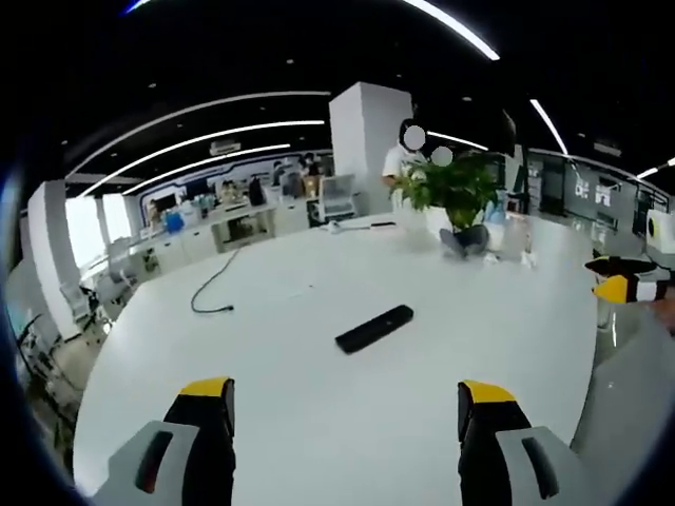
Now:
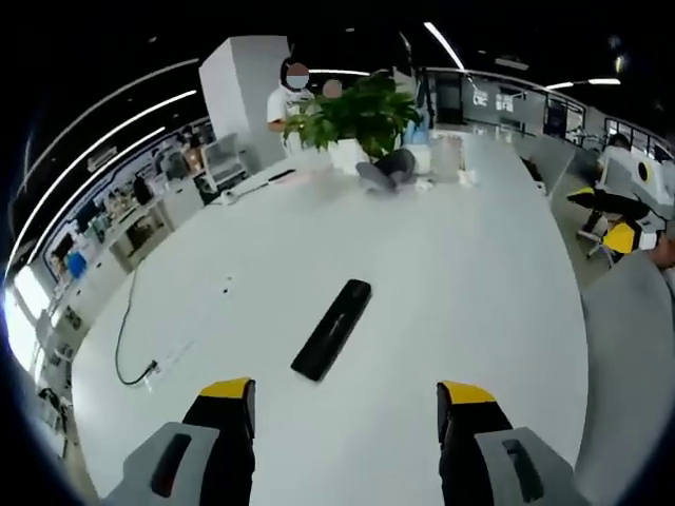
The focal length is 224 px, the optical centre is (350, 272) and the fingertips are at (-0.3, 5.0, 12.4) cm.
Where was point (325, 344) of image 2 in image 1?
[369, 333]
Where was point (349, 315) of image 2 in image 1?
[393, 324]
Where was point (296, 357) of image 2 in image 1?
[343, 335]
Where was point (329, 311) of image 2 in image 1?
[380, 316]
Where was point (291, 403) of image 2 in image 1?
[323, 361]
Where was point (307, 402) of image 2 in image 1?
[338, 366]
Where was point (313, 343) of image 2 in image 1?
[360, 330]
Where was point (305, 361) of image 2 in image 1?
[349, 338]
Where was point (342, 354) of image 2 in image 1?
[375, 344]
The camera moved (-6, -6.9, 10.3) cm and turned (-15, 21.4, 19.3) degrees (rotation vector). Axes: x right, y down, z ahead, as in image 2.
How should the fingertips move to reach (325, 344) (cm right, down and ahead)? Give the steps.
In image 1: (369, 333)
Lens distortion: small
With the camera's turn undone = (369, 333) rotated by (15, -21.4, -19.3) degrees = (295, 279)
Disparity in y = 279 - 344 = -65 px
Pixels from centre = 279 - 272 = 7 px
Depth = (focal length × move down - pixels from centre × move ahead) / disparity = (224 × (-6.9) - 7 × 10.3) / (-65) = (-1545.6 - 72.1) / (-65) = -1617.7 / (-65) = 24.9 cm
Right of the camera ≈ -2.8 cm
Down from the camera ≈ 8.4 cm
From the fingertips = (right, down, depth) - fingertips = (-2.8, 8.4, 24.9) - (-0.3, 5.0, 12.4) = (-2.5, 3.4, 12.5) cm
Between the fingers? no
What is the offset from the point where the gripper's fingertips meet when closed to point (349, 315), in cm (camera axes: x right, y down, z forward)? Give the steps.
In image 1: (393, 324)
Lens distortion: small
With the camera's turn undone = (393, 324) rotated by (15, -21.4, -19.3) degrees = (314, 262)
Disparity in y = 262 - 315 = -53 px
Pixels from centre = 262 - 272 = -10 px
Depth = (focal length × move down - pixels from centre × move ahead) / disparity = (224 × (-6.9) - (-10) × 10.3) / (-53) = (-1545.6 - (-103)) / (-53) = -1442.6 / (-53) = 27.2 cm
Right of the camera = (x - centre x) × depth / focal length = (349 - 350) × 27.2 / 224 = -0.1 cm
Down from the camera = (y - centre y) × depth / focal length = (315 - 272) × 27.2 / 224 = 5.2 cm
From the fingertips = (right, down, depth) - fingertips = (-0.1, 5.2, 27.2) - (-0.3, 5.0, 12.4) = (0.2, 0.2, 14.8) cm
Between the fingers? no
